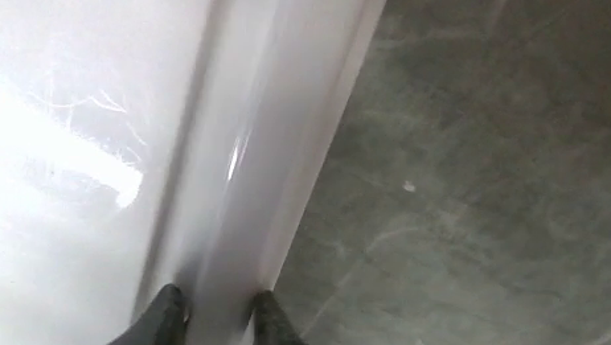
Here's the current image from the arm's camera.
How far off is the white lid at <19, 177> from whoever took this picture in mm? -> 141 mm
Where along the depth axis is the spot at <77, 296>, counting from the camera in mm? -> 155 mm
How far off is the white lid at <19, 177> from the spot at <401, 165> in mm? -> 98 mm
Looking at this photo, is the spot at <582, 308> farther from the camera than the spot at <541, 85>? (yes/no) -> yes
